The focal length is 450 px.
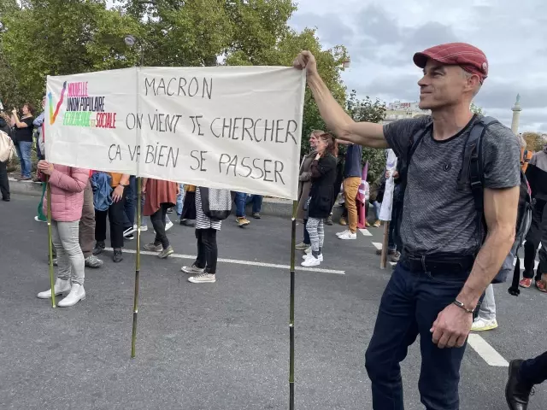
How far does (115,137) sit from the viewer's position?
3.13 meters

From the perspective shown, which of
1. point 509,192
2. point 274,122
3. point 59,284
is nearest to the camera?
point 509,192

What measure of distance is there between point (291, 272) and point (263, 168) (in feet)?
1.93

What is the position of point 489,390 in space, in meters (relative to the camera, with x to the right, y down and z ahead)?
(1.42, 1.23, 2.94)

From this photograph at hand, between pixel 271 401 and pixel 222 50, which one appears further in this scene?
pixel 222 50

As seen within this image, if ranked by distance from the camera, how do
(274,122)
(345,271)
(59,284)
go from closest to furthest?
(274,122) → (59,284) → (345,271)

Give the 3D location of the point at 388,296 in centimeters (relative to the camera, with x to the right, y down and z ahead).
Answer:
(52, 42, 203)

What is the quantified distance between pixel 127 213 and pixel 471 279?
579cm

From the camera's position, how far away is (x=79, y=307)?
3910 millimetres

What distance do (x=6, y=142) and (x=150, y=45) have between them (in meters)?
16.5

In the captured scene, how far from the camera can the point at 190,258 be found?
5.74 metres

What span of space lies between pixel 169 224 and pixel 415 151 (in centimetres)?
587

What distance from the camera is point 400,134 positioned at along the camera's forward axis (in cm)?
202

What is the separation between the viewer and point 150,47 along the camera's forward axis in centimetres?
2002

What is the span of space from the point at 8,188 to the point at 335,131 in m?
8.50

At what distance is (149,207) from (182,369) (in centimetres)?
319

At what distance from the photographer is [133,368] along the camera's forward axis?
294 cm

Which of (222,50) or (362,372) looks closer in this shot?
(362,372)

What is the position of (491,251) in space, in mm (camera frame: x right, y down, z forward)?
(785, 167, 1604)

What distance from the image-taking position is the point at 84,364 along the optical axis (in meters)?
2.96

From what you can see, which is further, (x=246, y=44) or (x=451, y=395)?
(x=246, y=44)

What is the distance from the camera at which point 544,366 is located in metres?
2.54

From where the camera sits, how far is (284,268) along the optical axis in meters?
5.46
